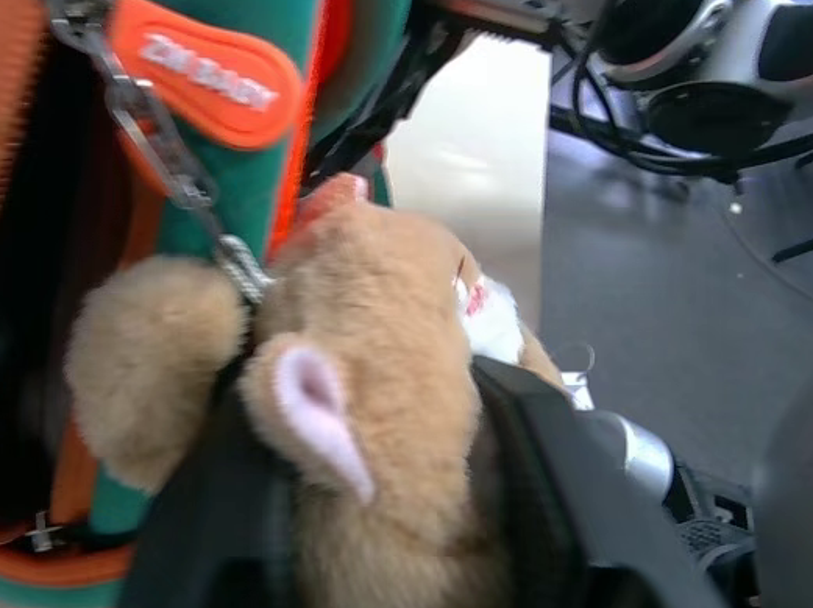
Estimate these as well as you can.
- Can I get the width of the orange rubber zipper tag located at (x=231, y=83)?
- Approximately 0.012 m
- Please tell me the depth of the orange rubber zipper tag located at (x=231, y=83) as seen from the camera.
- Approximately 0.074 m
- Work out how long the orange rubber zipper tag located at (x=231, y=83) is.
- Approximately 0.023 m
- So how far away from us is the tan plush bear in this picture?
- Approximately 0.074 m
